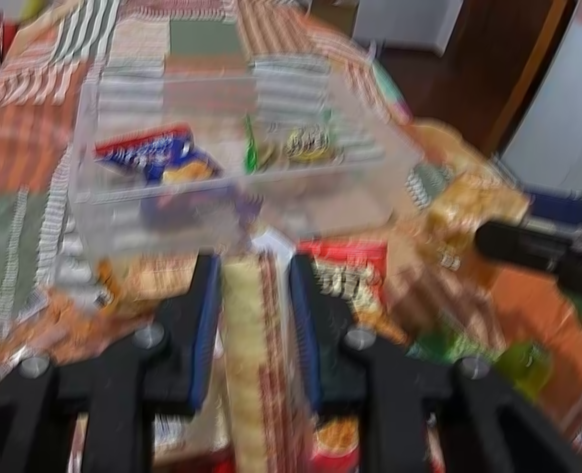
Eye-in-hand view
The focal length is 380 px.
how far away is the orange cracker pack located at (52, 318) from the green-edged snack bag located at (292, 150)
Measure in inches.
9 in.
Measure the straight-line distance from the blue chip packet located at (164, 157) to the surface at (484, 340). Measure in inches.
11 in.
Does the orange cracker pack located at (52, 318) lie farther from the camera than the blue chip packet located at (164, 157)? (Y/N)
N.
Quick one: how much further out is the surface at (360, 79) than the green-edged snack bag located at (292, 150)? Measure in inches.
10 in.
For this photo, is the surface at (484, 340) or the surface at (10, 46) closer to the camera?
The surface at (484, 340).
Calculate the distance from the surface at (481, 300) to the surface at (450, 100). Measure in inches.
78 in.
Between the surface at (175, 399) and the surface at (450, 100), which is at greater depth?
The surface at (450, 100).
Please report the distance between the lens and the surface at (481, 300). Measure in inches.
11 in.
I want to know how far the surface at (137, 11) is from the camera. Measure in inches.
19 in.
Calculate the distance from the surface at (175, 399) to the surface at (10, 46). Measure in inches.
35 in.
